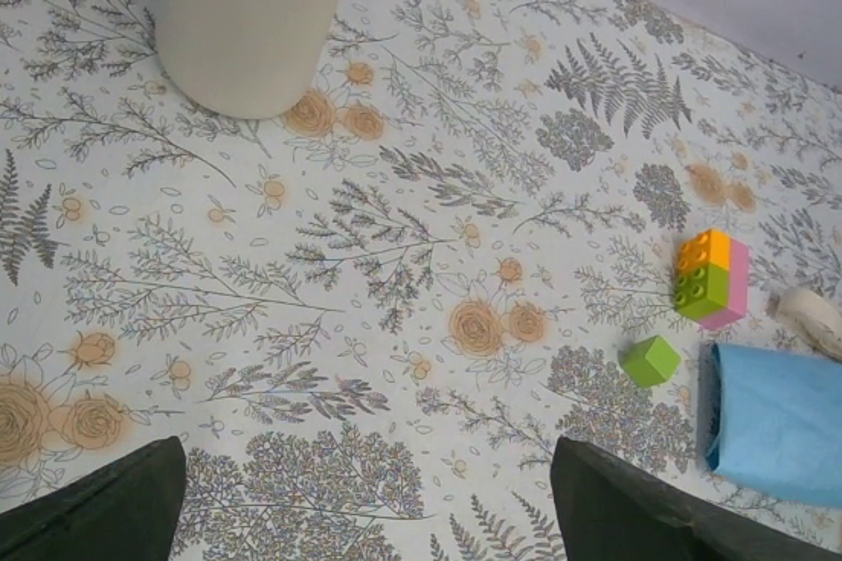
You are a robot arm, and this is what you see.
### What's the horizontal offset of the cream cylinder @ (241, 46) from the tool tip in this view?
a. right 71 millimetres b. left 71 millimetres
b.

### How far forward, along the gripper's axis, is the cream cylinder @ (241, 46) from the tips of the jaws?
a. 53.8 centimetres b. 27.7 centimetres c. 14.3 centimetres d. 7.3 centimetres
b.

